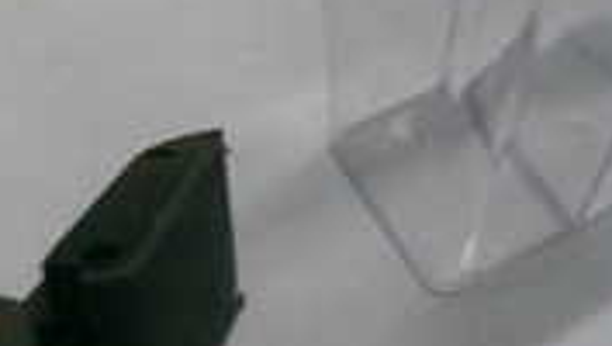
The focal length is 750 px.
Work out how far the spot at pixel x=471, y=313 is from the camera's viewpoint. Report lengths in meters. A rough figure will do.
0.18 meters
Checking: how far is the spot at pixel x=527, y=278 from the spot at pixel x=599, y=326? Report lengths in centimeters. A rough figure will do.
2 centimeters
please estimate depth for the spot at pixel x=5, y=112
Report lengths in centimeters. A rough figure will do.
22 centimeters
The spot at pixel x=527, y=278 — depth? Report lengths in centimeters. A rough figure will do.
18 centimeters
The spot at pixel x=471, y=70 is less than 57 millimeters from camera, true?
no
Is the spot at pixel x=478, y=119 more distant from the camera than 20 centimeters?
no
